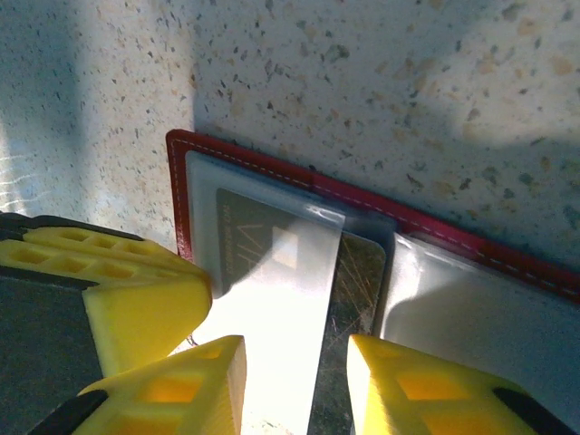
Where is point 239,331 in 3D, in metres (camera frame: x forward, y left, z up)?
(0.132, 0.019, -0.041)

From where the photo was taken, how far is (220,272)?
123 millimetres

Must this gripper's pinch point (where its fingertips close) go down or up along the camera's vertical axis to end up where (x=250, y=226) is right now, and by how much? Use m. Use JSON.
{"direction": "up", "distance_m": 0.033}

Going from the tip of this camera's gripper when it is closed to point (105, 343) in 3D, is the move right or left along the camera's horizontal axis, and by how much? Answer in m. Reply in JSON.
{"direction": "left", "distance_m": 0.051}

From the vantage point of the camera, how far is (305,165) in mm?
96

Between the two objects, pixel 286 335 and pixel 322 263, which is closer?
pixel 322 263

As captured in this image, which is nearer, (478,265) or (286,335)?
(478,265)

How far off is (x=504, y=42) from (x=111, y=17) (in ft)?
0.43

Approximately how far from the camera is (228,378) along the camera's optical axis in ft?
0.23

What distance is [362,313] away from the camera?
0.09 metres

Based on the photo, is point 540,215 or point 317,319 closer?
point 540,215

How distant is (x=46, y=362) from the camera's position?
0.09 meters

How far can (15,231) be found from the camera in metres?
0.12

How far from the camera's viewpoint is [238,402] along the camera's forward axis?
83 mm

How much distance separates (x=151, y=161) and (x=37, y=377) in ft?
0.28

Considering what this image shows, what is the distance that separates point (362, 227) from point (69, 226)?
11.3 centimetres

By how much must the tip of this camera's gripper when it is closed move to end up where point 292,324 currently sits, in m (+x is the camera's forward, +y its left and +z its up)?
(0.016, 0.001, 0.003)

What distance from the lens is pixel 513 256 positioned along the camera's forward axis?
6.9 centimetres

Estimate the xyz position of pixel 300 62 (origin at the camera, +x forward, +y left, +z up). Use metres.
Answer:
(0.086, -0.002, 0.039)

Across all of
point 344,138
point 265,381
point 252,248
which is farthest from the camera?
point 265,381

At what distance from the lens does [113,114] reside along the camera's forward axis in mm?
152

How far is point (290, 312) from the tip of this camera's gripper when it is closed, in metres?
0.02

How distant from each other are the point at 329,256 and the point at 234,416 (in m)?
0.04

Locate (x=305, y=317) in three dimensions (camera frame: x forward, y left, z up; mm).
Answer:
(104, -4, -28)

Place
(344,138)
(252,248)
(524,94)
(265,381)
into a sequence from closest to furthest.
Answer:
(524,94)
(344,138)
(252,248)
(265,381)

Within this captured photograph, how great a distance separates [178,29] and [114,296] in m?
0.08

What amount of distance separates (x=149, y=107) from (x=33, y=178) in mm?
192
